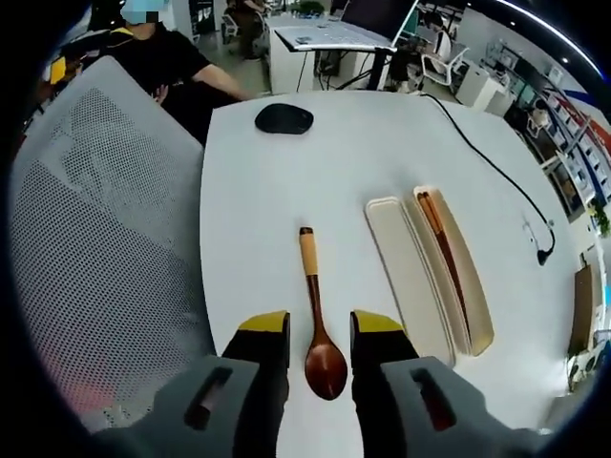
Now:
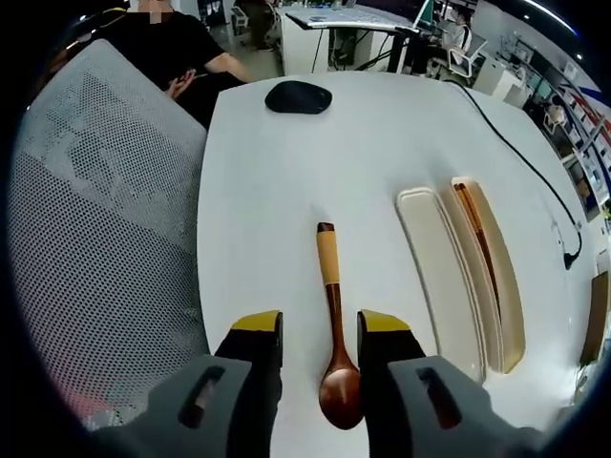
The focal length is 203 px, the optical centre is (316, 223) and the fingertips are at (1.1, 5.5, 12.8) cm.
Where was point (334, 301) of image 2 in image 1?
[313, 289]
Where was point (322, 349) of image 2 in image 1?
[306, 332]
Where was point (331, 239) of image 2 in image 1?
[311, 240]
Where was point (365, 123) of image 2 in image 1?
[342, 142]
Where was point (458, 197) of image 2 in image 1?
[419, 205]
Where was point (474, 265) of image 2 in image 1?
[436, 263]
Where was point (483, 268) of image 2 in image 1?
[443, 265]
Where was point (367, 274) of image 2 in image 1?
[340, 268]
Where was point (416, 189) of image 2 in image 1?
[384, 198]
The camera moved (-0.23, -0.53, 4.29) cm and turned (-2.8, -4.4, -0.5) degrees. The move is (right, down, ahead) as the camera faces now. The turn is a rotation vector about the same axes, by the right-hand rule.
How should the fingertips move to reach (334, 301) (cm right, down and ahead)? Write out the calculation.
Match in image 1: (313, 289)
Lens distortion: small
Without the rotation = (313, 289) rotated by (2.8, 4.4, 0.5) degrees = (328, 278)
Parallax in y = 278 - 301 = -23 px
Pixels from centre = 278 - 223 = 55 px
Depth = (focal length · move down - pixels from centre · move ahead) / parallax = (203 · (-0.53) - 55 · 4.29) / (-23) = (-107.59 - 235.95) / (-23) = -343.54 / (-23) = 14.9 cm
Right of the camera ≈ 1.4 cm
Down from the camera ≈ 6.1 cm
From the fingertips = (right, down, depth) - fingertips = (1.4, 6.1, 14.9) - (1.1, 5.5, 12.8) = (0.3, 0.6, 2.1) cm
If I closed now, would that point be between the fingertips? no
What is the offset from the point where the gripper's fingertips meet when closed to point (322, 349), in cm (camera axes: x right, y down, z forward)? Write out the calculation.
Match in image 1: (306, 332)
Lens distortion: too large to triangulate
Depth by eye ≈ 14.1 cm
Right of the camera ≈ 0.5 cm
Down from the camera ≈ 10.2 cm
From the fingertips = (right, down, depth) - fingertips = (0.5, 10.2, 14.1) - (1.1, 5.5, 12.8) = (-0.6, 4.7, 1.3) cm
If I closed now, would that point be between the fingertips? no
